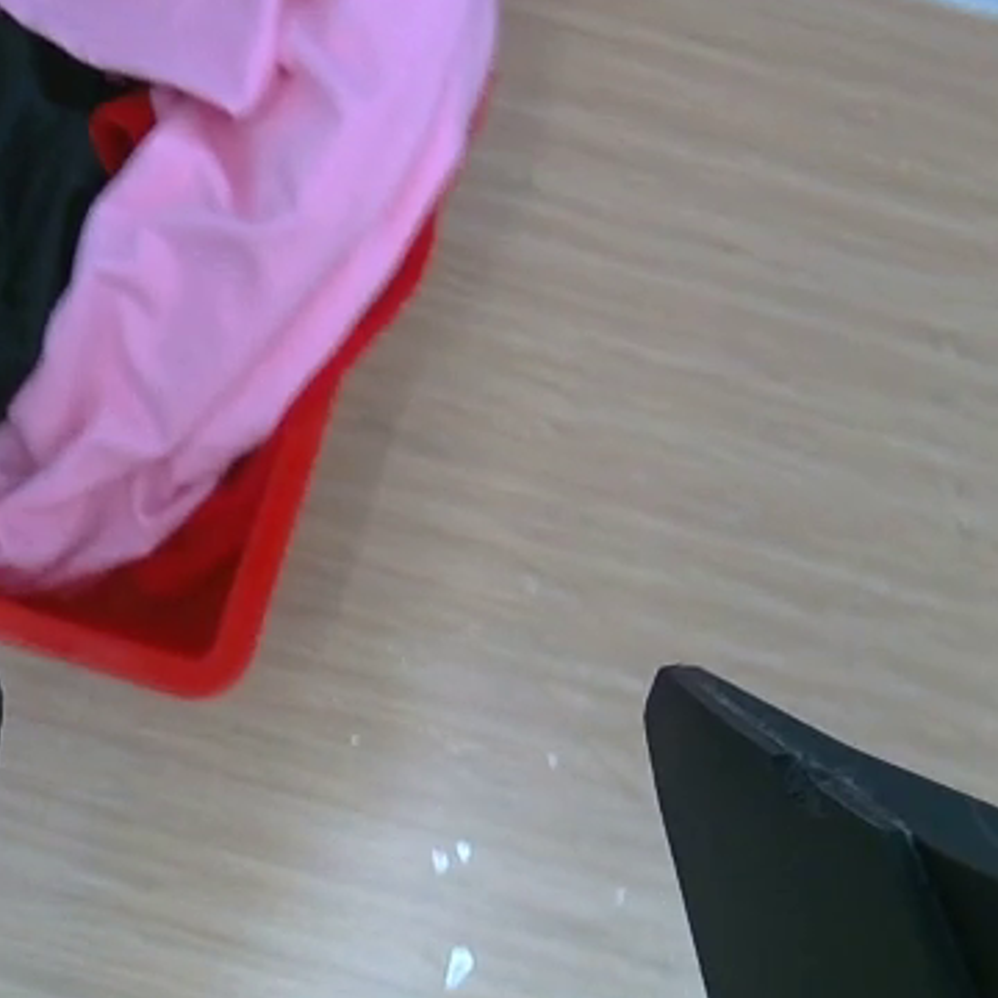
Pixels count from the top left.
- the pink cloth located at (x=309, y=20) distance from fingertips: 10.8 inches.
